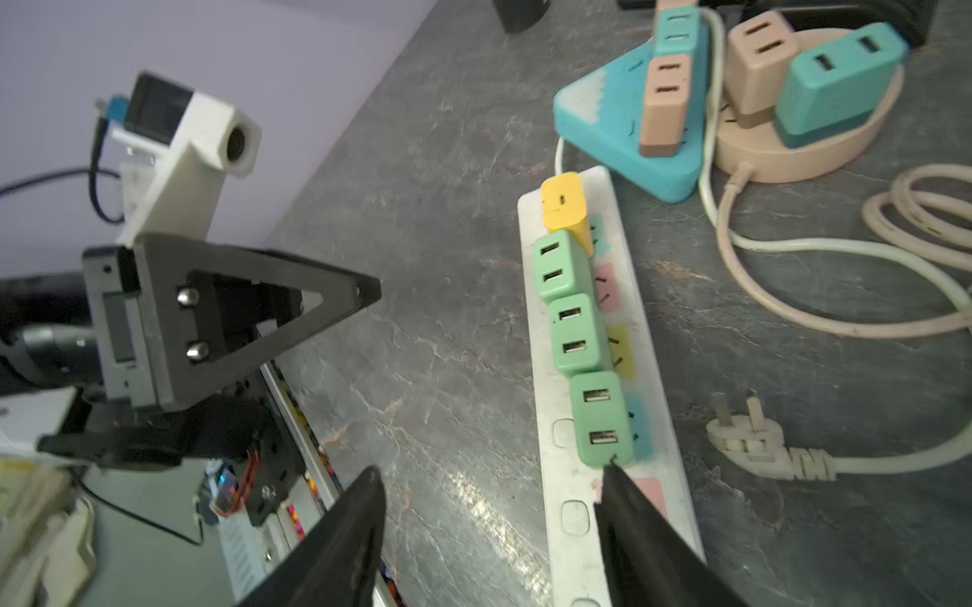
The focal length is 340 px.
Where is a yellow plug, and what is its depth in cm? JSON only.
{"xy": [562, 190], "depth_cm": 22.8}
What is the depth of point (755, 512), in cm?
18.1
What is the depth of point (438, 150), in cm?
43.5
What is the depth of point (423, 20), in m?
0.605
